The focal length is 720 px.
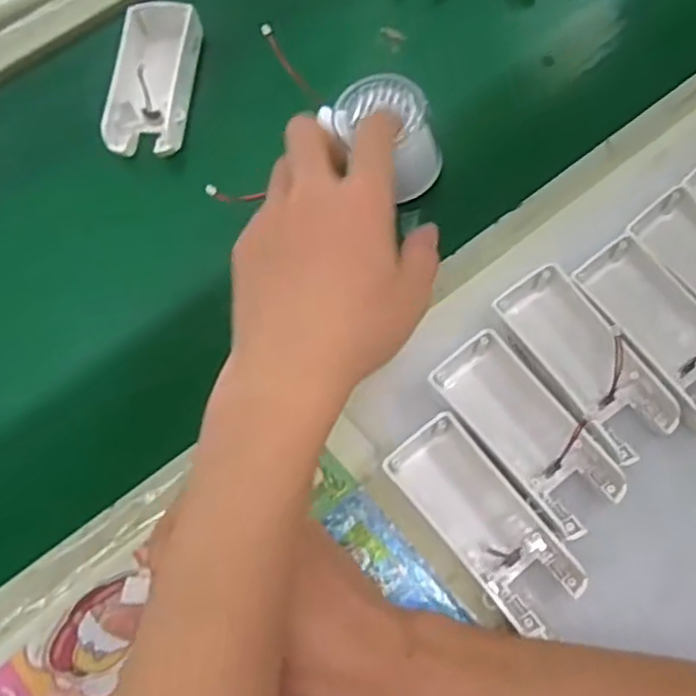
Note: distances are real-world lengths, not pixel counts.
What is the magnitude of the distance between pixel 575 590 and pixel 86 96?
0.44m

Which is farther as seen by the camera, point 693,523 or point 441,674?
point 693,523

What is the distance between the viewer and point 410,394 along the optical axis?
0.40m

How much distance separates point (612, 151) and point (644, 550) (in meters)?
0.24

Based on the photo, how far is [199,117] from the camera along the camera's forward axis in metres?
0.50

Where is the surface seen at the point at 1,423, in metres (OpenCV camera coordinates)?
(-0.219, 0.048, 0.493)

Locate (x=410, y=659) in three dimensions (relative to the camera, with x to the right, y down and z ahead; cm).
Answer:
(2.9, 13.3, 30.9)

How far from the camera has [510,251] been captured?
0.42 metres

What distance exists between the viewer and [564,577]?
345mm

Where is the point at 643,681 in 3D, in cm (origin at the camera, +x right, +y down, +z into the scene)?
(12.7, 14.2, 29.6)

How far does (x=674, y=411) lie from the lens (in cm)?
35.6

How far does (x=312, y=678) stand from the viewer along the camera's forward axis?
302 mm

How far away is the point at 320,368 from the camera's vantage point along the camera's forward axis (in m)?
0.28

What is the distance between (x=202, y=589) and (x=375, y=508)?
140mm

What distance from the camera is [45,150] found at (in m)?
0.51

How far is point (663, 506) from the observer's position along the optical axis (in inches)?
14.16

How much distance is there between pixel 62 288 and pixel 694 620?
429mm

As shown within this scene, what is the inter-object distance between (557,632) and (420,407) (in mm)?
133

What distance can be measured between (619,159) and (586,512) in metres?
0.22
